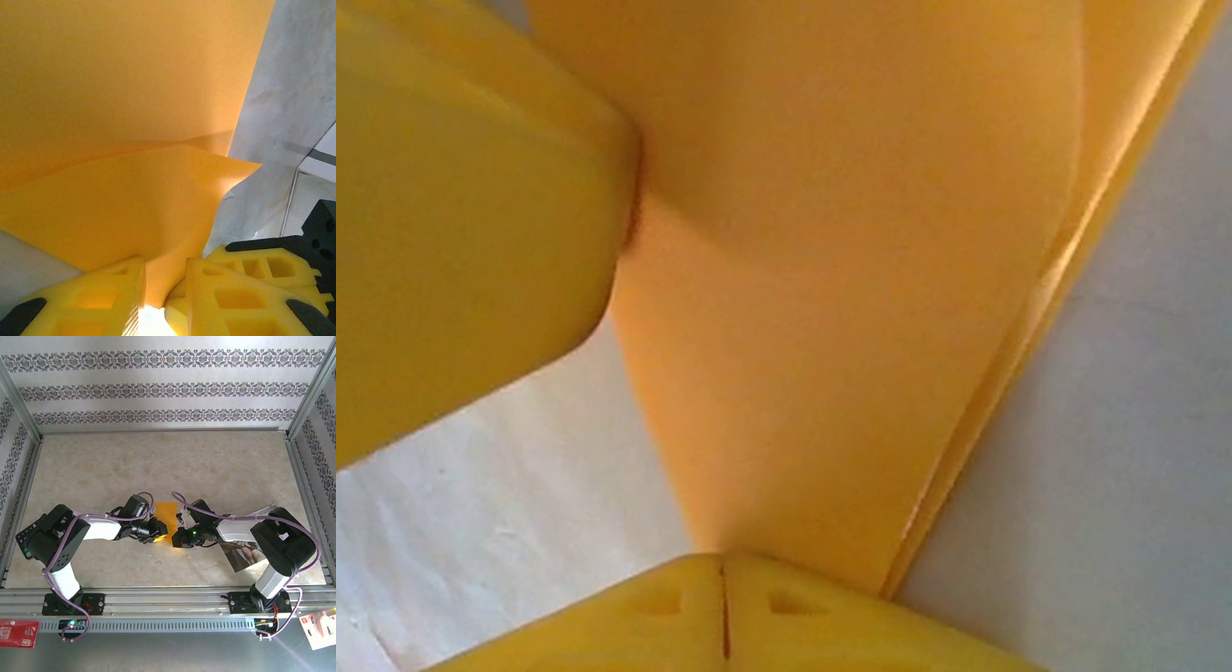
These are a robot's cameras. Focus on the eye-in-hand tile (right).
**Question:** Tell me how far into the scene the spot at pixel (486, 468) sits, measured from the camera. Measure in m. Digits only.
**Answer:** 0.122

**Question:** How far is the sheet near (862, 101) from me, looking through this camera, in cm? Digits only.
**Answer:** 7.3

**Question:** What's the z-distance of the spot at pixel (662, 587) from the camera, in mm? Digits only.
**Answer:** 84

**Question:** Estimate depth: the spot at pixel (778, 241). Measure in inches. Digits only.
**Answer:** 3.2

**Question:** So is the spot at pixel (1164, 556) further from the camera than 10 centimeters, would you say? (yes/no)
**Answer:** No

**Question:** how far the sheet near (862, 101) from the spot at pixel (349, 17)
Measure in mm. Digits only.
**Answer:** 38

